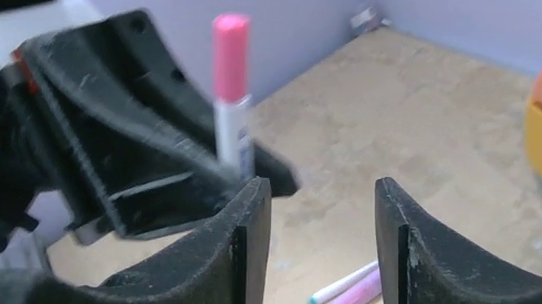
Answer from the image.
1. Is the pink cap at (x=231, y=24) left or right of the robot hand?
left
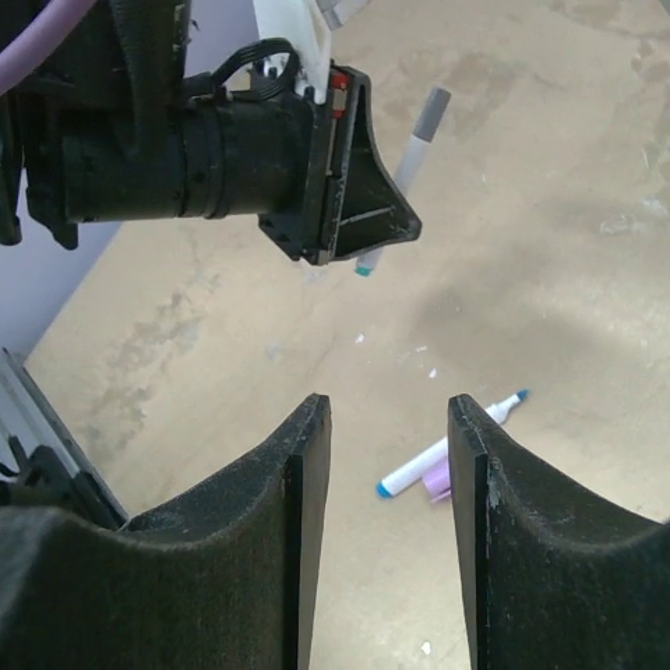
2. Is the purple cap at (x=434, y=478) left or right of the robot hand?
right
